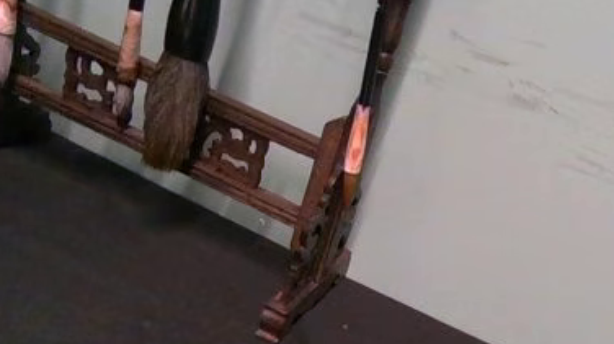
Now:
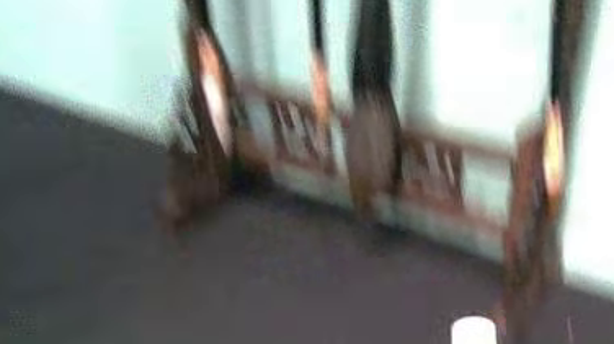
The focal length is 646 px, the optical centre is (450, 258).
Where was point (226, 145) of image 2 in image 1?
[3, 75]
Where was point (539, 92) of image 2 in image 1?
[352, 94]
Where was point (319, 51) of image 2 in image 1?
out of view
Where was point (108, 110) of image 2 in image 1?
out of view
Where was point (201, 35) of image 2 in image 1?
out of view
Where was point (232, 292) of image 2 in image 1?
out of view
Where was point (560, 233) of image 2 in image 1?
[351, 235]
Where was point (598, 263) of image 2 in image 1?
[382, 266]
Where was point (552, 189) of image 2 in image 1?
[350, 179]
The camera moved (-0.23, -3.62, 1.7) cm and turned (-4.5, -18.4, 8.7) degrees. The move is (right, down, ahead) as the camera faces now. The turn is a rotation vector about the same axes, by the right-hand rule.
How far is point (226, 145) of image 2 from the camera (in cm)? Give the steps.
Same point in image 1: (3, 75)
Lens distortion: small
With the camera's turn undone = (3, 75) rotated by (4.5, 18.4, -8.7) degrees = (234, 98)
Disparity in y = 98 - 145 = -47 px
Pixels from centre = 98 - 258 = -160 px
Depth = (focal length * move down - pixels from centre * move ahead) / disparity = (646 * (-3.62) - (-160) * 1.7) / (-47) = (-2338.52 - (-272)) / (-47) = -2066.52 / (-47) = 44.0 cm
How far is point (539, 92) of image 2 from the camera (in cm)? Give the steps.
Same point in image 1: (352, 94)
Lens distortion: small
With the camera's turn undone = (352, 94) rotated by (4.5, 18.4, -8.7) degrees = (532, 40)
Disparity in y = 40 - 92 = -52 px
Pixels from centre = 40 - 258 = -218 px
Depth = (focal length * move down - pixels from centre * move ahead) / disparity = (646 * (-3.62) - (-218) * 1.7) / (-52) = (-2338.52 - (-370.6)) / (-52) = -1967.92 / (-52) = 37.8 cm
